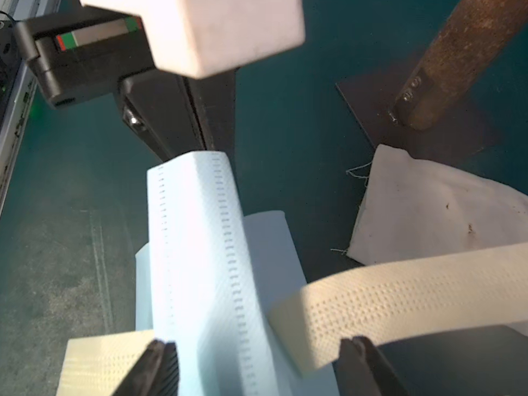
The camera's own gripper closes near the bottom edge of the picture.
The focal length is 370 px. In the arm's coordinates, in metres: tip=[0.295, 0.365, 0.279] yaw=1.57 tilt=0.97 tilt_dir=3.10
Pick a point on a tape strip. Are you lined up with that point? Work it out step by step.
Tape strip: pixel (386, 303)
Spot straight below the gripper: (250, 364)
Offset right in the picture ~ 0.046 m
Offset up in the picture ~ 0.017 m
Picture right, in the arm's axes = (cos(yaw), sin(yaw)) = (cos(1.57), sin(1.57)) = (0.001, 1.000)
Picture up, in the arm's axes = (-sin(yaw), cos(yaw)) = (-1.000, 0.001)
Move = offset right * picture right + offset up * picture up = 0.046 * (0.001, 1.000) + 0.017 * (-1.000, 0.001) = (-0.017, 0.046) m
New position = tip + move = (0.295, 0.365) + (-0.017, 0.046) = (0.278, 0.411) m
Length of the move = sqrt((-0.017)**2 + 0.046**2) = 0.049 m
Lined up (within 0.02 m)? 0.049 >= 0.02, so no
